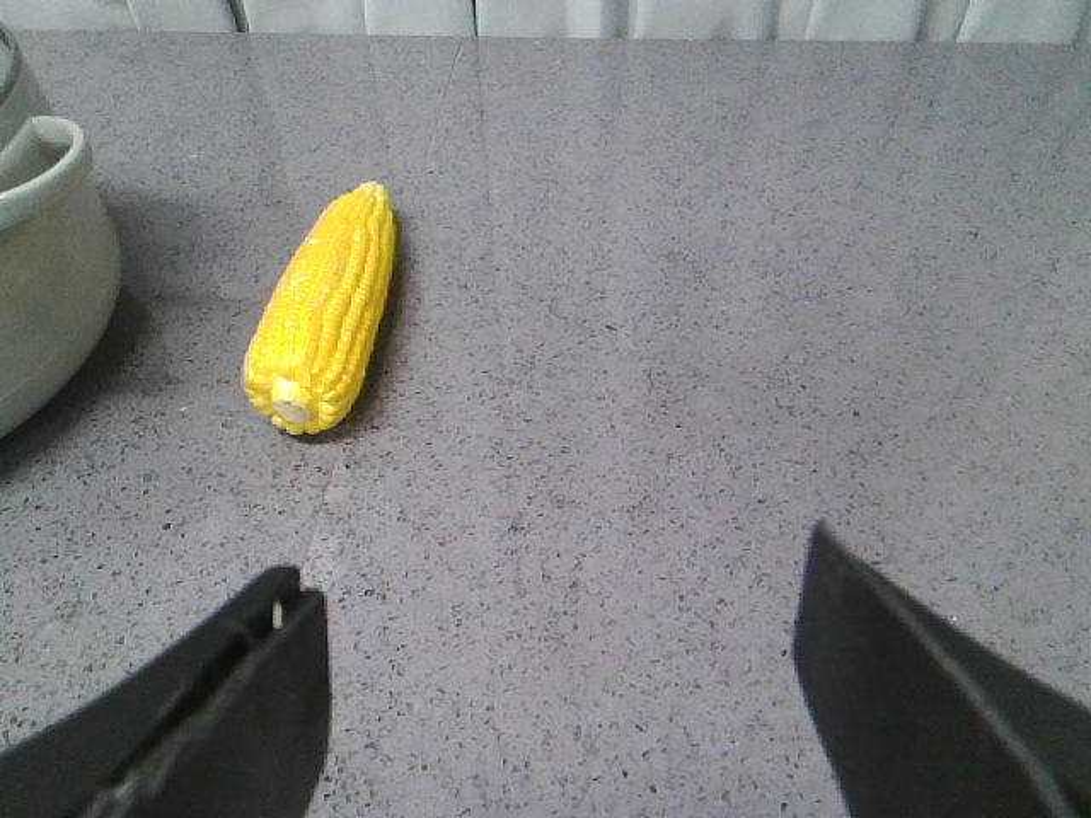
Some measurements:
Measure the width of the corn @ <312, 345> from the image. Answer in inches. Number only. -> 2.0
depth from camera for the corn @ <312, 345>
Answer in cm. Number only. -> 36.6
